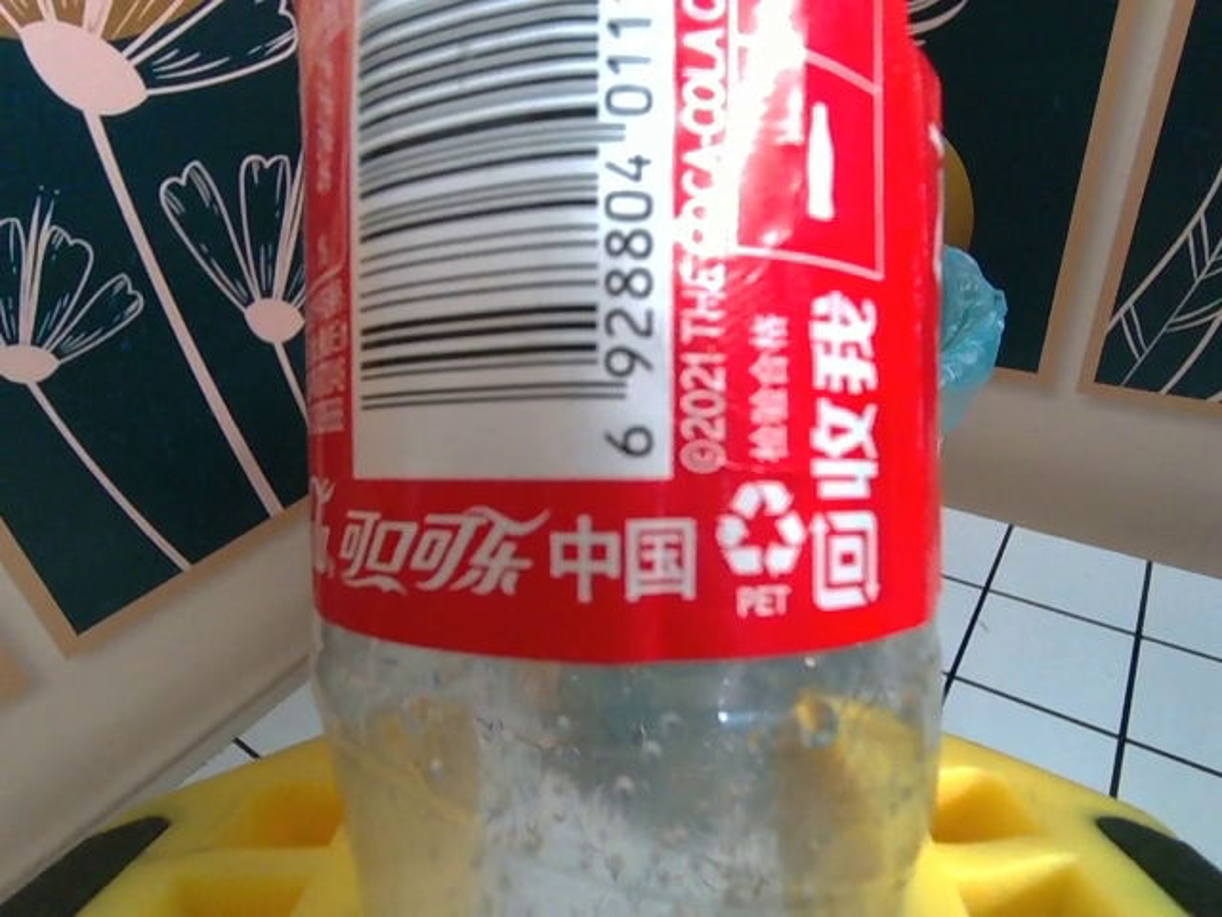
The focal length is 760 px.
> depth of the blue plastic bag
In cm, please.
32.8
